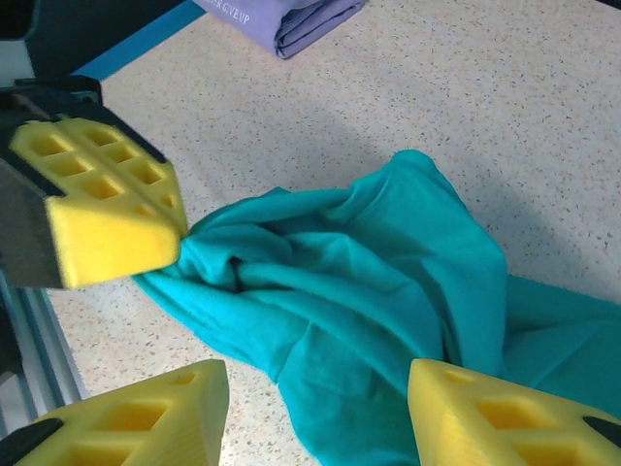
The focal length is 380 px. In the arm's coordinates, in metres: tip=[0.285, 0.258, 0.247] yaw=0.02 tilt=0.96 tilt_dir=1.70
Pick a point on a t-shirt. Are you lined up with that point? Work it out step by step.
T-shirt: pixel (369, 291)
Going straight down, the gripper lands at: (339, 396)
Offset right in the picture ~ 0.014 m
Offset up in the picture ~ 0.036 m
Picture right, in the arm's axes = (cos(yaw), sin(yaw)) = (cos(0.02), sin(0.02)) = (1.000, 0.020)
Picture up, in the arm's axes = (-sin(yaw), cos(yaw)) = (-0.020, 1.000)
Move = offset right * picture right + offset up * picture up = 0.014 * (1.000, 0.020) + 0.036 * (-0.020, 1.000) = (0.013, 0.036) m
Goal = tip + move = (0.285, 0.258) + (0.013, 0.036) = (0.298, 0.294) m
Length of the move = sqrt(0.013**2 + 0.036**2) = 0.038 m
Lined up (within 0.02 m)? 0.038 >= 0.02, so no
